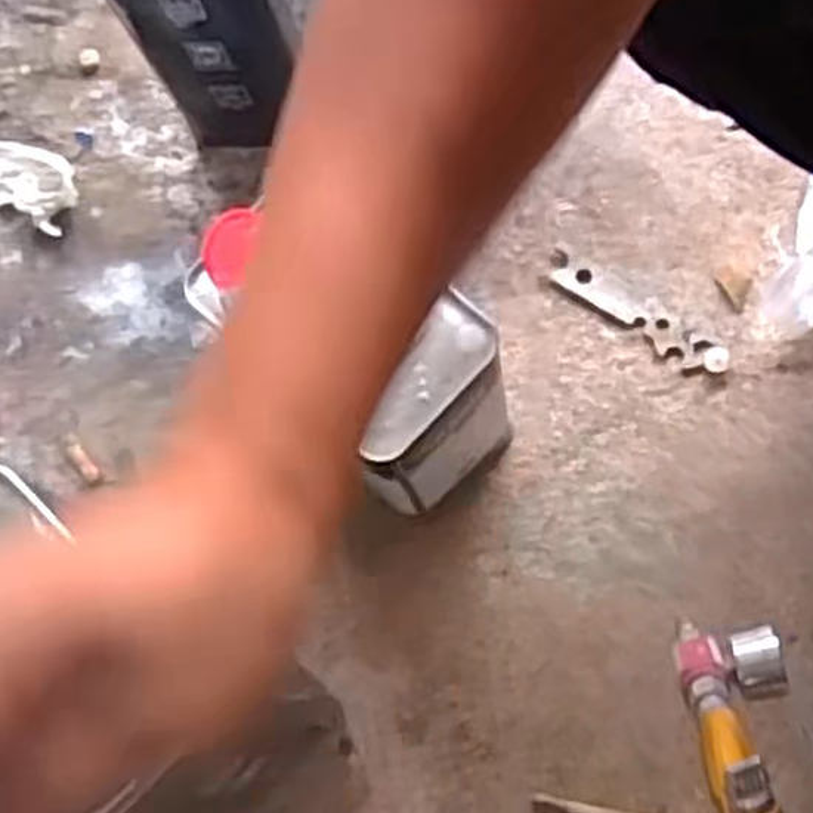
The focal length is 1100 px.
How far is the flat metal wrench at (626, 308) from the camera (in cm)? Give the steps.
Opposite edges: (549, 267), (729, 374)
True size parallel to the image plane ≈ 15.4 cm
Apparent size = √((729 − 549)² + (374 − 267)²) = 209 px
Depth = focal length × true size ÷ apparent size = 1100 × 15.4 ÷ 209 = 81.1 cm
